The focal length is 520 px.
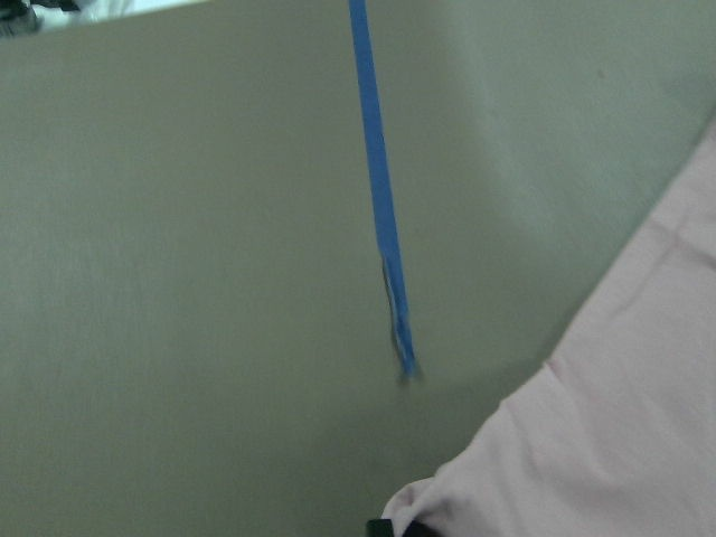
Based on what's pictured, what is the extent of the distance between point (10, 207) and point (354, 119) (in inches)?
7.49

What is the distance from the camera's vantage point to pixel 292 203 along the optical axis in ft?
0.86

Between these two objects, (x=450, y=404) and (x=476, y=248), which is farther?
(x=476, y=248)

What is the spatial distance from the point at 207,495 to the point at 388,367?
9.2cm

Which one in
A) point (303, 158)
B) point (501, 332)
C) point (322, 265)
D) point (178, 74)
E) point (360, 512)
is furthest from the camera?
point (178, 74)

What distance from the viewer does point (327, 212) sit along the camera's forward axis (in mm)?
260

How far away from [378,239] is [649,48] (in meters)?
0.18

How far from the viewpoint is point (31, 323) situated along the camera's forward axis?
0.25 meters

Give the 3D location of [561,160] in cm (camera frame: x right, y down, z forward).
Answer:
(10.1, -5.6, 26.1)

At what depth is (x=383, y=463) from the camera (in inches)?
8.37

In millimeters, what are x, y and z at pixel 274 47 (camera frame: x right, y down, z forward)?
(-50, -133, 308)

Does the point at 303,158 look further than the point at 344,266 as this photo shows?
Yes

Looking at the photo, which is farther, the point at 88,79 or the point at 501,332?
the point at 88,79

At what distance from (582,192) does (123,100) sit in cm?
25.6

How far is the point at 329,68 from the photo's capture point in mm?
298

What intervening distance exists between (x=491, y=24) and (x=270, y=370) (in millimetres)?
230

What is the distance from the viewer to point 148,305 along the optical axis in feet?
0.81

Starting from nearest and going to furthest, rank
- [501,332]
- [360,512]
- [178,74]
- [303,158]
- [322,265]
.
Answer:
[360,512], [501,332], [322,265], [303,158], [178,74]

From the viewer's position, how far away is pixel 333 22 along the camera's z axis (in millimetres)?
312

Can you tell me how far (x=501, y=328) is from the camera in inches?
9.02

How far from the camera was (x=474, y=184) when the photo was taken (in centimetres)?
26.0

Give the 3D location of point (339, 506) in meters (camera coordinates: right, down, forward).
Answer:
(-0.008, 0.094, 0.208)

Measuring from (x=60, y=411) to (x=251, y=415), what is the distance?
89mm
